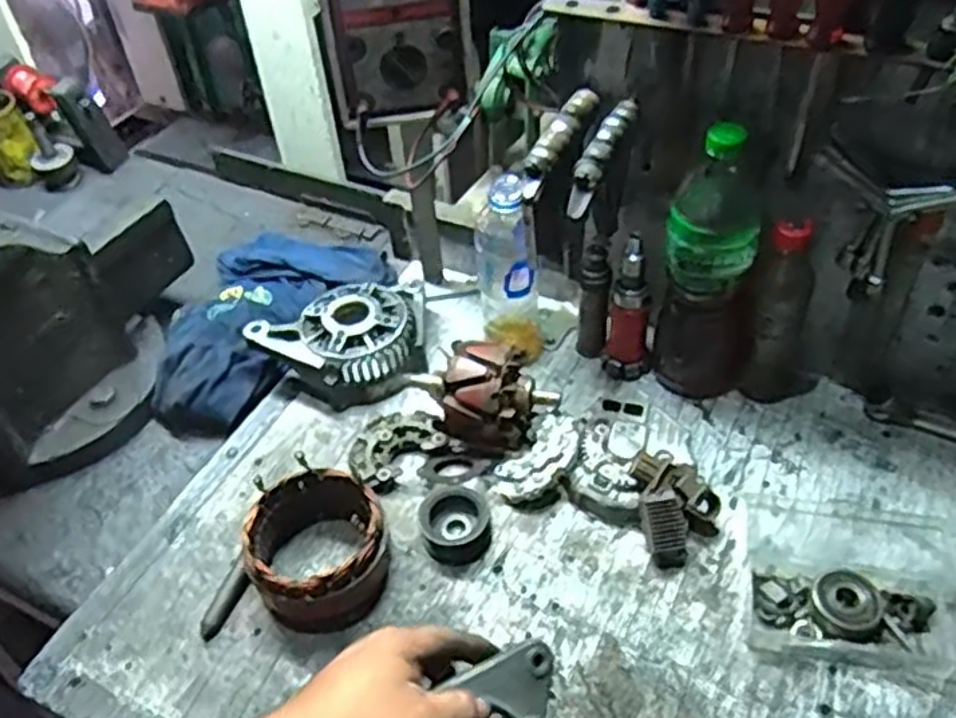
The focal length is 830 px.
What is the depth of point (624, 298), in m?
0.776
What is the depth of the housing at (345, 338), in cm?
85.1
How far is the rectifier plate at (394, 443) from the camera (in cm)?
78.0
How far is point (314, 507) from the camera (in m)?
0.643
